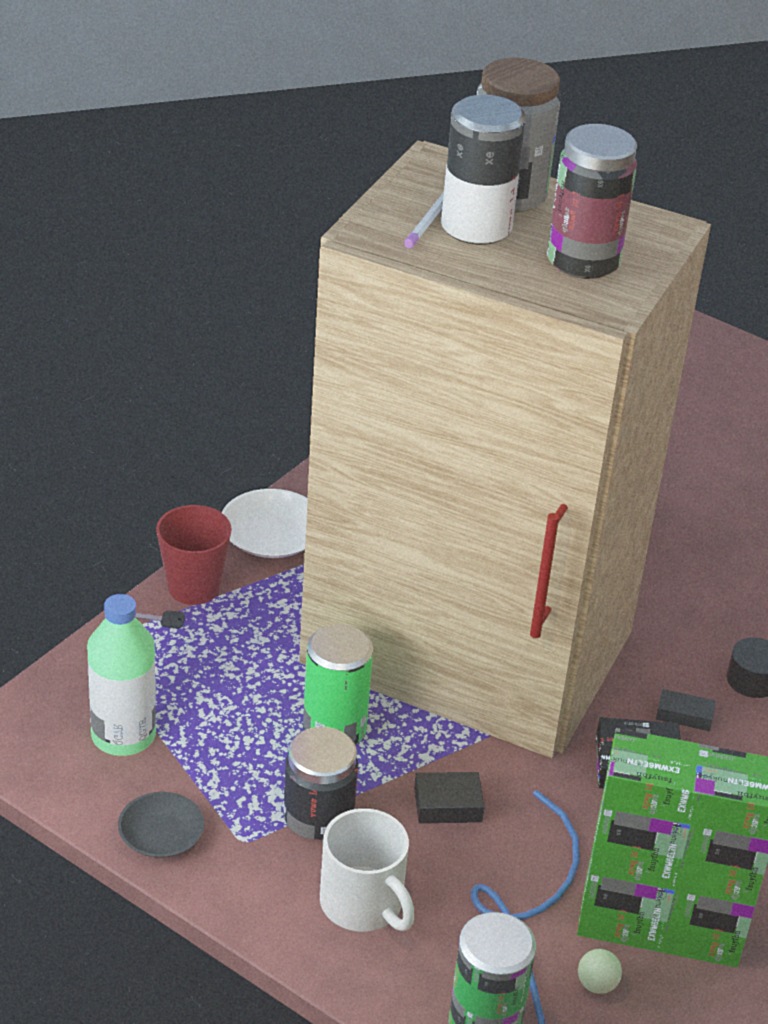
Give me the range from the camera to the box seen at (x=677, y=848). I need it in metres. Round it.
About 1.8 m.
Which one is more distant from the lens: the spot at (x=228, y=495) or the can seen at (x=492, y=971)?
The spot at (x=228, y=495).
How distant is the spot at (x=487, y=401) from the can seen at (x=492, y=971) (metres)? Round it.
About 0.5 m.
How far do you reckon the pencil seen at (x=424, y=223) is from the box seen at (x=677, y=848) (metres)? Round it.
About 0.6 m.
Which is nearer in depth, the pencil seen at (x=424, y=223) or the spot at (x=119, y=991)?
The pencil seen at (x=424, y=223).
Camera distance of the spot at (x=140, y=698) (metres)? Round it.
About 2.0 m.
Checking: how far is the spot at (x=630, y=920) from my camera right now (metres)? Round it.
About 1.8 m.
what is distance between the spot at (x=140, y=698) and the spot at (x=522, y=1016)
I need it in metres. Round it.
About 0.5 m.
